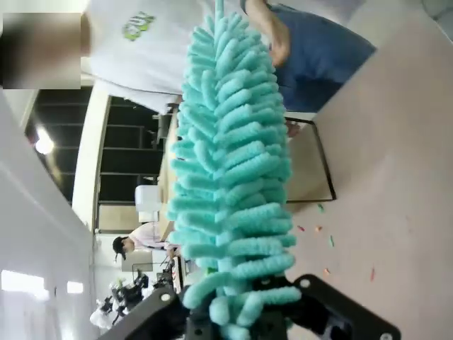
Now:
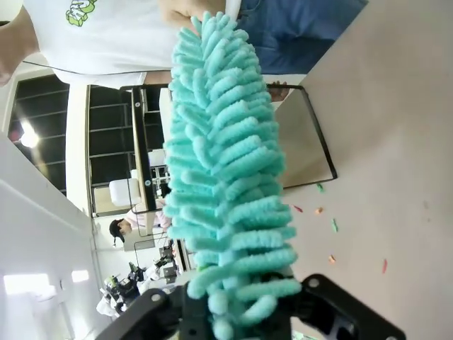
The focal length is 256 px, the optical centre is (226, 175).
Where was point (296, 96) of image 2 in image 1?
[307, 130]
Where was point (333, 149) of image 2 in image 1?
[334, 175]
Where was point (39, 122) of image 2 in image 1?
[55, 131]
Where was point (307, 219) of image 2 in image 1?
[308, 236]
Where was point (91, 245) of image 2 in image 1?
[89, 260]
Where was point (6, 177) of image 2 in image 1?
[19, 176]
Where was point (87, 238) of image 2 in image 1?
[87, 252]
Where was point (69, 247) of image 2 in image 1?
[68, 257]
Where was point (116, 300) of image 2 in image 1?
[119, 303]
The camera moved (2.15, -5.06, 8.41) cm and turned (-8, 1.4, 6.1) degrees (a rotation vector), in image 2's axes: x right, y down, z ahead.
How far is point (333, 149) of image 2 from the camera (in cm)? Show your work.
In image 1: (334, 175)
Lens distortion: too large to triangulate
Depth ~ 45.3 cm
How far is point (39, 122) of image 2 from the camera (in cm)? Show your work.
In image 1: (55, 131)
Lens distortion: too large to triangulate
Depth ~ 459.4 cm
